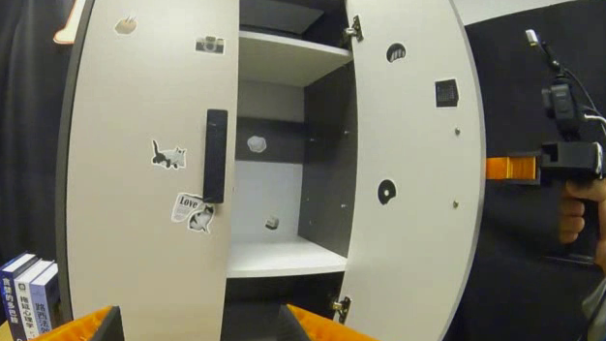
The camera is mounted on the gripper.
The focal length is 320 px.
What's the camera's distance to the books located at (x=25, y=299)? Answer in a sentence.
The estimated depth of the books located at (x=25, y=299) from the camera is 355 mm.

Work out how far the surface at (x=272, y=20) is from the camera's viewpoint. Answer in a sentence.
The camera is separated from the surface at (x=272, y=20) by 705 mm.

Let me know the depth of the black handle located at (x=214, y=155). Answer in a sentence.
In this image, the depth of the black handle located at (x=214, y=155) is roughly 405 mm.

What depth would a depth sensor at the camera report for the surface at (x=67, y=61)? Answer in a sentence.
In camera coordinates, the surface at (x=67, y=61) has a depth of 684 mm.

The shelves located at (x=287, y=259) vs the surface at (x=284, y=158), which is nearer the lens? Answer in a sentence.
Of the shelves located at (x=287, y=259) and the surface at (x=284, y=158), the camera is closer to the shelves located at (x=287, y=259).

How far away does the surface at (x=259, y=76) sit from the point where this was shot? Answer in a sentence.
The distance between the lens and the surface at (x=259, y=76) is 715 mm.

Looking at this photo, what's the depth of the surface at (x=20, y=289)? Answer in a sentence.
The distance from the camera to the surface at (x=20, y=289) comes out to 352 mm.

